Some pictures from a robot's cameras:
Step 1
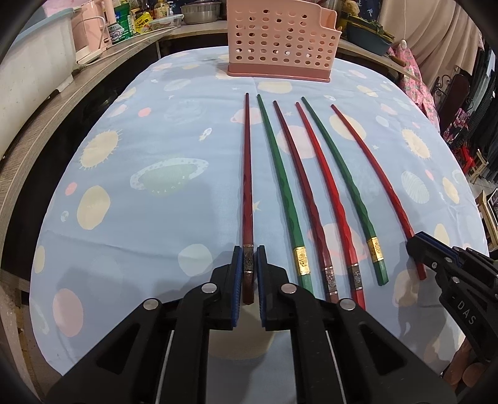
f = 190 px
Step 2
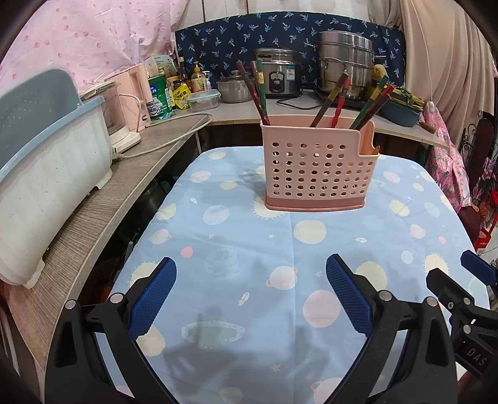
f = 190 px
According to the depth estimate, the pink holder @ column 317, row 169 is 26.5 cm from the camera.
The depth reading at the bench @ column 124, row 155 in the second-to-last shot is 17.3 cm.
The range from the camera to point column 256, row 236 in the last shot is 28.7 cm.
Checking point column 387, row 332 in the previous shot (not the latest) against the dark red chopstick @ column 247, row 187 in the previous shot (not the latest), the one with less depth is point column 387, row 332 in the previous shot (not the latest).
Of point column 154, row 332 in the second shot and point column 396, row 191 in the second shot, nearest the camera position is point column 154, row 332 in the second shot.
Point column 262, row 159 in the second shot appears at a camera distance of 45.7 cm.
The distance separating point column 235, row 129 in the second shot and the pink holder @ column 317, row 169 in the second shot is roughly 56.9 cm.
